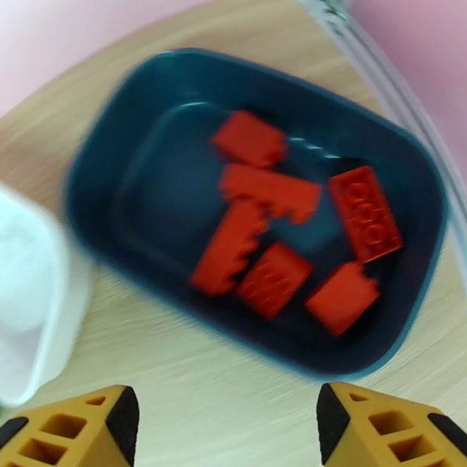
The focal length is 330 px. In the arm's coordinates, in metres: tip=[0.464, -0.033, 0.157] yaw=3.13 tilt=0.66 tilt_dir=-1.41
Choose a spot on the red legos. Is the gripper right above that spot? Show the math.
Red legos: at (237, 236)
Spot straight below the gripper: (247, 358)
Offset right in the picture: about -0.007 m
Offset up in the picture: about 0.073 m
Picture right, in the arm's axes = (cos(yaw), sin(yaw)) = (cos(3.13), sin(3.13)) = (-1.000, 0.012)
Picture up, in the arm's axes = (-sin(yaw), cos(yaw)) = (-0.012, -1.000)
Move = offset right * picture right + offset up * picture up = -0.007 * (-1.000, 0.012) + 0.073 * (-0.012, -1.000) = (0.006, -0.073) m
Goal = tip + move = (0.464, -0.033) + (0.006, -0.073) = (0.470, -0.106) m
Distance to move = sqrt(0.006^2 + (-0.073)^2) = 0.073 m
Lined up (within 0.02 m)? 0.073 >= 0.02, so no
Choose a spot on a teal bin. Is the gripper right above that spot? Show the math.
Teal bin: at (151, 169)
Spot straight below the gripper: (247, 358)
Offset right in the picture: about -0.080 m
Offset up in the picture: about 0.137 m
Picture right, in the arm's axes = (cos(yaw), sin(yaw)) = (cos(3.13), sin(3.13)) = (-1.000, 0.012)
Picture up, in the arm's axes = (-sin(yaw), cos(yaw)) = (-0.012, -1.000)
Move = offset right * picture right + offset up * picture up = -0.080 * (-1.000, 0.012) + 0.137 * (-0.012, -1.000) = (0.078, -0.138) m
Goal = tip + move = (0.464, -0.033) + (0.078, -0.138) = (0.542, -0.171) m
Distance to move = sqrt(0.078^2 + (-0.138)^2) = 0.159 m
Lined up (within 0.02 m)? 0.159 >= 0.02, so no
